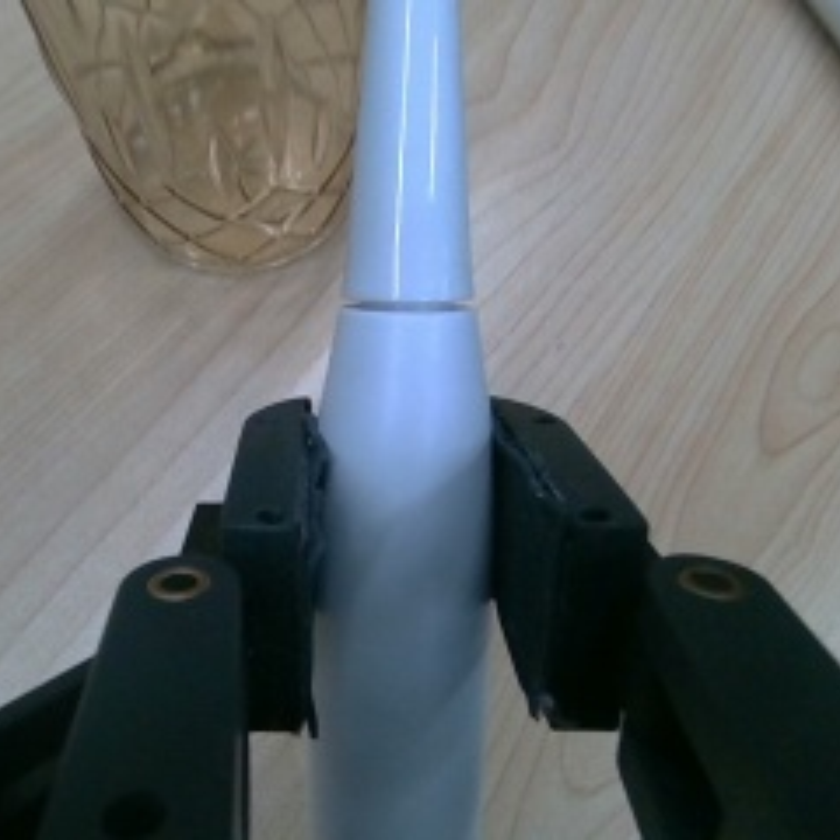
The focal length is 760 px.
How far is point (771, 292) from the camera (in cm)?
20.8
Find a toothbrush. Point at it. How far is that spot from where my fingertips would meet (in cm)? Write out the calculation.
Where the fingertips would meet: at (383, 470), depth ≈ 11.4 cm
Toothbrush: at (404, 411), depth ≈ 9.1 cm
Ahead = object depth - fingertip depth = 9.1 - 11.4 = -2.3 cm
Right of the fingertips ≈ 0.1 cm
Down from the fingertips ≈ -0.9 cm
Total distance = sqrt(ahead^2 + right^2 + down^2) = sqrt((-2.3)^2 + 0.1^2 + (-0.9)^2) = 2.5 cm
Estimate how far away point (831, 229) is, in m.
0.21
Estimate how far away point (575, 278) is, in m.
0.21
